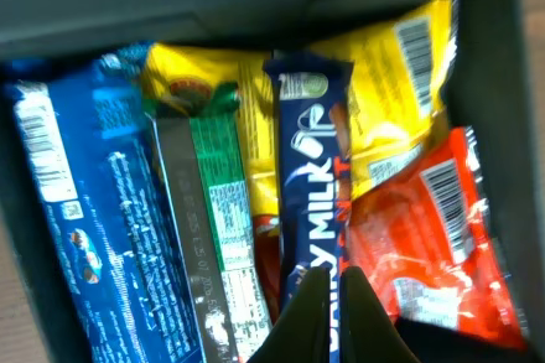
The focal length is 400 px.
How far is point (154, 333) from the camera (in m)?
0.147
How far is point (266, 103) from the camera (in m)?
0.169
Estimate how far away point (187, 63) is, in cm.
16.4
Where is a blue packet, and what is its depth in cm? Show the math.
Location: (309, 76)
Endpoints: (280, 209), (349, 209)
Apparent span = 349 - 280 = 69 px
Real span ≈ 2.8 cm
Distance = focal length * real span / apparent span = 400 * 2.8 / 69 = 16.2 cm
